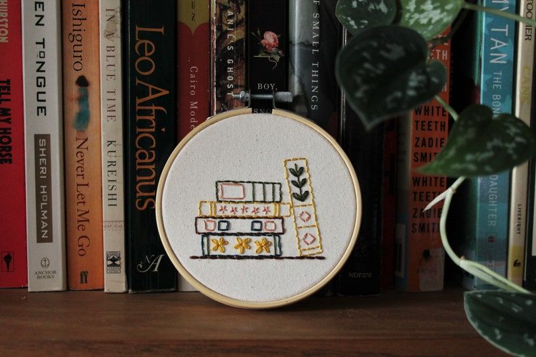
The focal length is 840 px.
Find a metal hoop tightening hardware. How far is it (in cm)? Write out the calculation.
Location: (264, 97)
Edges: (233, 96), (291, 98)
Apparent span = √((291 - 233)² + (98 - 96)²) = 58 px
Actual span ≈ 3.6 cm
Distance from the camera = focal length × actual span / apparent span = 840 × 3.6 / 58 = 52.1 cm
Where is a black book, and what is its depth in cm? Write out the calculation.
Location: (372, 205)
Edges: (345, 35), (366, 294)
Apparent span = √((366 - 345)² + (294 - 35)²) = 260 px
Actual span ≈ 16.5 cm
Distance from the camera = focal length × actual span / apparent span = 840 × 16.5 / 260 = 53.3 cm
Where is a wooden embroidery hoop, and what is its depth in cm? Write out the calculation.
Location: (223, 296)
Edges: (164, 245), (356, 181)
Apparent span = √((356 - 164)² + (245 - 181)²) = 202 px
Actual span ≈ 12.2 cm
Distance from the camera = focal length × actual span / apparent span = 840 × 12.2 / 202 = 50.7 cm
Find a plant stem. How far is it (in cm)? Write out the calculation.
Location: (468, 263)
Edges: (443, 204), (512, 291)
Apparent span = √((512 - 443)² + (291 - 204)²) = 111 px
Actual span ≈ 5.9 cm
Distance from the camera = focal length × actual span / apparent span = 840 × 5.9 / 111 = 44.6 cm
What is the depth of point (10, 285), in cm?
53.4
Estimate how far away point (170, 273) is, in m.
0.53
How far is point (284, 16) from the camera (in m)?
0.52
